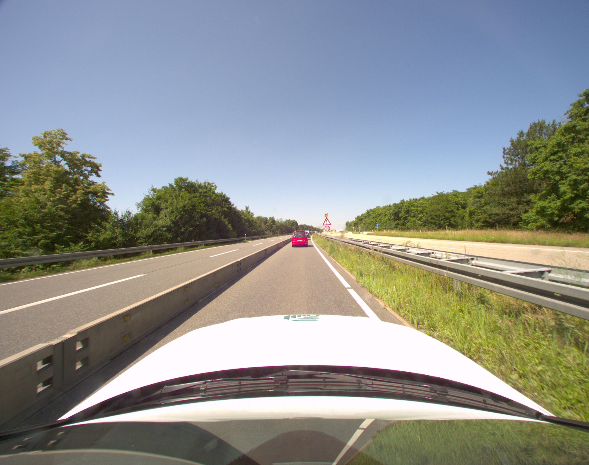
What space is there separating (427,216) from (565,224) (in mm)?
42594

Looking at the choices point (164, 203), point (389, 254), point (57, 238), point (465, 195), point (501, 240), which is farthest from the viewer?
point (465, 195)

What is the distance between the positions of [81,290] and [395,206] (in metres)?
72.7

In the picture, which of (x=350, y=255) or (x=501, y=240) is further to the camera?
(x=501, y=240)

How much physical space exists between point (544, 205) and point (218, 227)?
3422 centimetres

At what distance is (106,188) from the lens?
646 inches

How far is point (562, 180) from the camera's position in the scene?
17302 millimetres

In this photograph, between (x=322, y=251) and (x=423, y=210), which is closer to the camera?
(x=322, y=251)

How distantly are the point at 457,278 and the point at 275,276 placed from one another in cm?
546

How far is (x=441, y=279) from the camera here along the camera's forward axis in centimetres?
472

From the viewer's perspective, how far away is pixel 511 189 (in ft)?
89.2

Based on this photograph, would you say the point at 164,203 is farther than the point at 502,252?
Yes

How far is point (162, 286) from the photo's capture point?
643 centimetres

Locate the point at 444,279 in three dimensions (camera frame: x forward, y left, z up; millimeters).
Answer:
(4682, -3090, -1013)

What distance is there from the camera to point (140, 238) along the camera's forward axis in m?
17.2

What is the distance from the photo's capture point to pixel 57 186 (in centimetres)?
1483

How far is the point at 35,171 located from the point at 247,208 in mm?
40656

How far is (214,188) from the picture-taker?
1287 inches

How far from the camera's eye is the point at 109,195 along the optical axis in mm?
16577

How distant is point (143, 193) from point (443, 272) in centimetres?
2859

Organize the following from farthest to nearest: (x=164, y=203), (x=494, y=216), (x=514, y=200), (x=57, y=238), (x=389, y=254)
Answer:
(x=494, y=216) → (x=514, y=200) → (x=164, y=203) → (x=57, y=238) → (x=389, y=254)

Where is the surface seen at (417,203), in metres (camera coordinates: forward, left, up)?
(60.47, -32.65, 7.53)

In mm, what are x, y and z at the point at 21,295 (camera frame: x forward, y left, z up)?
(5770, 7252, -1648)
